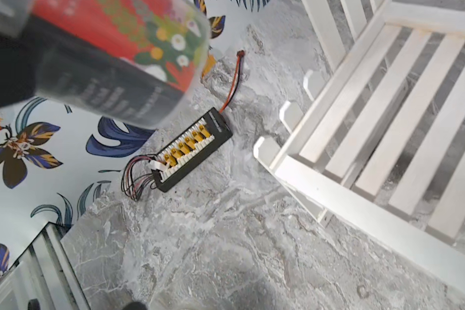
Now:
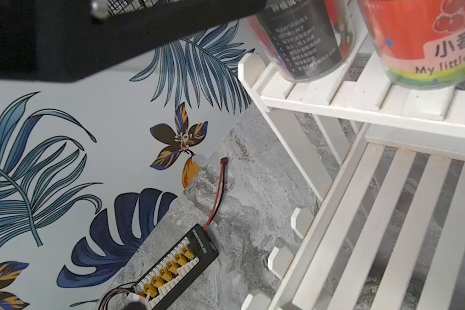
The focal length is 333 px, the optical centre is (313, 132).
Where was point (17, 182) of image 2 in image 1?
hidden
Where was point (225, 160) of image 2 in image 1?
[241, 53]
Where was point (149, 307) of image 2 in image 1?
[169, 174]
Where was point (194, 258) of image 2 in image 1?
[209, 136]
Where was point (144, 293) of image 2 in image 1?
[164, 162]
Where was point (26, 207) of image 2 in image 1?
hidden
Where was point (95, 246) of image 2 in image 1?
[119, 122]
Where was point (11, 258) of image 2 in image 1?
[44, 119]
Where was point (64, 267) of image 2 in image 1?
[92, 136]
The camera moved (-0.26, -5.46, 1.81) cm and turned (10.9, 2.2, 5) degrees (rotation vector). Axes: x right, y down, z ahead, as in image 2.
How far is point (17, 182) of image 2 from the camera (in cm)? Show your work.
Match in image 1: hidden, so can't triangulate
Depth ≈ 47.9 cm
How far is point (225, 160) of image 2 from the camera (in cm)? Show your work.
Match in image 1: (241, 53)
Lens distortion: small, but non-square pixels can throw off triangulation
Depth ≈ 63.0 cm
